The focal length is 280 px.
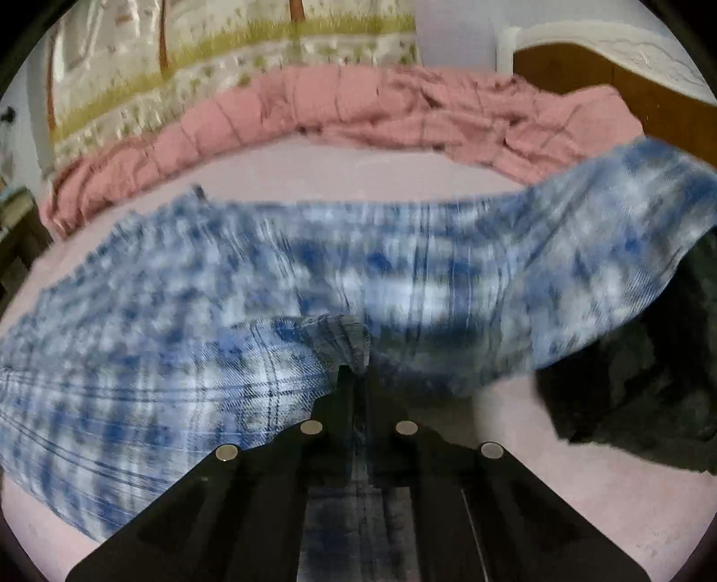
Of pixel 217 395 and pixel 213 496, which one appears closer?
pixel 213 496

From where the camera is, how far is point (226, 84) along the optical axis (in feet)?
1.884

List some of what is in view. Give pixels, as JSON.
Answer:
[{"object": "dark garment", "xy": [636, 376]}, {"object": "wooden headboard", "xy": [628, 80]}]

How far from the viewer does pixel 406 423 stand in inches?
2.95

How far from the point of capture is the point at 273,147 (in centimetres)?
54.7

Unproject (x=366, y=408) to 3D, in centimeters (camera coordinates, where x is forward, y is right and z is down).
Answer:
(8.6, 0.3, 3.5)

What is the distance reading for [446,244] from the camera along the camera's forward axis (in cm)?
17.0

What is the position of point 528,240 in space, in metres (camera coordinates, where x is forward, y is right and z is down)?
(0.134, 0.098, -0.036)

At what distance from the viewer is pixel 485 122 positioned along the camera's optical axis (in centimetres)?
35.6

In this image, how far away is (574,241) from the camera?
0.101 metres

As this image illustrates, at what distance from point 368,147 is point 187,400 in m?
0.477

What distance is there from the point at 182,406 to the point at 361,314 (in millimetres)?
131

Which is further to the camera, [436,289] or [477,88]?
[477,88]

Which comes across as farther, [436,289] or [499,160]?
[499,160]

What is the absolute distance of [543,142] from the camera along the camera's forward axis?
30.4cm

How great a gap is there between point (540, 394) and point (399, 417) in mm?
104

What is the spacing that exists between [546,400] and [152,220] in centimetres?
49.5

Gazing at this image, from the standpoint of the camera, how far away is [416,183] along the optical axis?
317 millimetres
